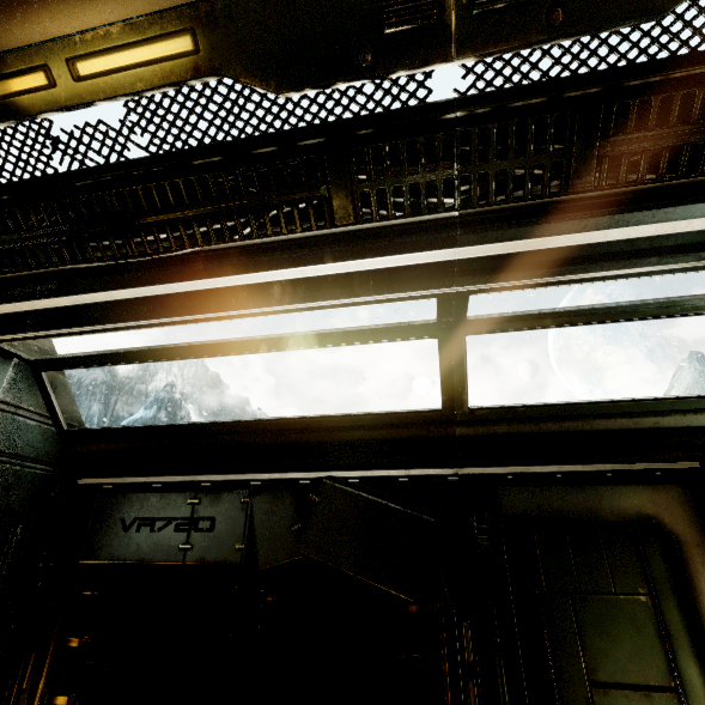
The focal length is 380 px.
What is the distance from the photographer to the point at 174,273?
7.37ft

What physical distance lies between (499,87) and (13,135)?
2474 millimetres

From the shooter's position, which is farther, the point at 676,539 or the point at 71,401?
the point at 71,401

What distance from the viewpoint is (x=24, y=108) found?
1.94m

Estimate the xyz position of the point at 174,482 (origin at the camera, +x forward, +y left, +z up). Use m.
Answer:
(3.53, 1.66, -1.22)

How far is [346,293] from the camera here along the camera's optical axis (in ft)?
7.90

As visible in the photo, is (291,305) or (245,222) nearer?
(245,222)

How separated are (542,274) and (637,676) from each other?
8.59 ft

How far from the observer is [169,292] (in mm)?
2413

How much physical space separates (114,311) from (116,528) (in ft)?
6.98

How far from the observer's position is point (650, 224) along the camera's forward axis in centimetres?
189

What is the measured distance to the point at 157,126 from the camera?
1970 millimetres

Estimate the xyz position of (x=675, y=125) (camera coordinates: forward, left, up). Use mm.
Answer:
(1659, -1375, 964)

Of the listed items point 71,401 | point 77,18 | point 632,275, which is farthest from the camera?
point 71,401

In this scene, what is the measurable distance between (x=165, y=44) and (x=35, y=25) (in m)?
0.59

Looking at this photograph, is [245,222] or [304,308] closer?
[245,222]

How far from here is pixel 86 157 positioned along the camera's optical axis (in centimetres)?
208

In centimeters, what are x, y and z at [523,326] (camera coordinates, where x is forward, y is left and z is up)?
(267, -119, 18)

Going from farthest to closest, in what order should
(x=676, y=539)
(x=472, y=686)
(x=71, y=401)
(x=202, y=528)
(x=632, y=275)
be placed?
(x=71, y=401), (x=202, y=528), (x=676, y=539), (x=472, y=686), (x=632, y=275)

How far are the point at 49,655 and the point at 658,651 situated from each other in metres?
4.53

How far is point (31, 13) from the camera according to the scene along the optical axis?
1.72m

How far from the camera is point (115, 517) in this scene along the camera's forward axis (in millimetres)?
3496

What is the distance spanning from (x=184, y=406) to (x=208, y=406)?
10.6 meters
